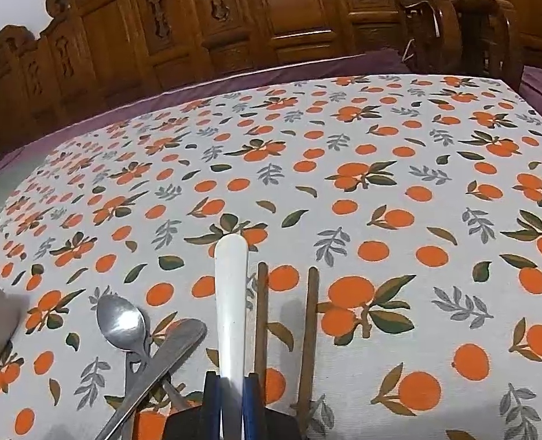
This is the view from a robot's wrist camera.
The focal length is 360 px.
Which would the camera see as farther away: the spot at pixel (233,270) or the spot at pixel (54,388)?
The spot at pixel (54,388)
Estimate the distance between the camera and the spot at pixel (401,332). I need it in centimeters.
About 17.6 cm
What is the depth separation between the spot at pixel (381,135) and the spot at pixel (114,24), the farther of the two? I need it in centimeters.
About 80.5 cm
What distance separates the spot at pixel (519,211) from the camera? I need it in centimeters.
About 22.9 cm
Camera distance of the spot at pixel (454,264)? I need it in centimeters.
About 20.3 cm
